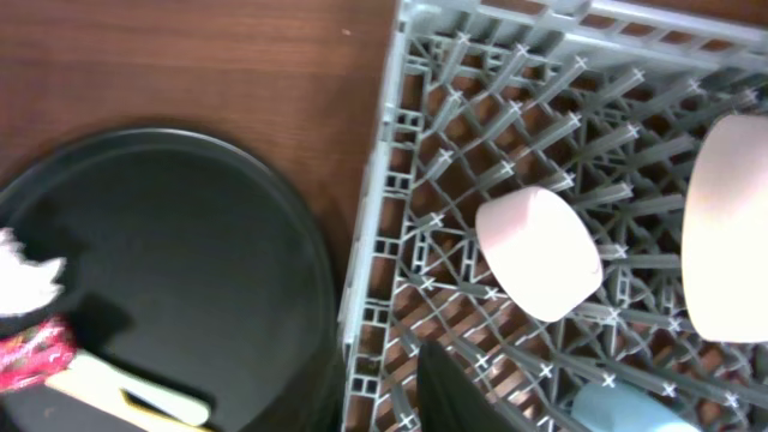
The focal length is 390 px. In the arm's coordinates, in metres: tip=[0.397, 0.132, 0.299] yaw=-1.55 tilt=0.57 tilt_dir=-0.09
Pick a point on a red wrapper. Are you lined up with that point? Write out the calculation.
Red wrapper: at (39, 352)
Going straight down, the gripper lands at: (363, 296)
Error right in the picture ≈ -0.288 m
Error up in the picture ≈ -0.054 m
Picture right, in the arm's axes = (cos(yaw), sin(yaw)) = (cos(-1.55), sin(-1.55)) = (0.021, -1.000)
Picture up, in the arm's axes = (-sin(yaw), cos(yaw)) = (1.000, 0.021)
Move = error right · picture right + error up · picture up = -0.288 · (0.021, -1.000) + (-0.054) · (1.000, 0.021) = (-0.060, 0.287) m
Target = tip + move = (0.397, 0.132) + (-0.060, 0.287) = (0.337, 0.419) m
Length of the move = √((-0.060)² + 0.287²) = 0.293 m
Lined up (within 0.02 m)? 0.293 ≥ 0.02, so no
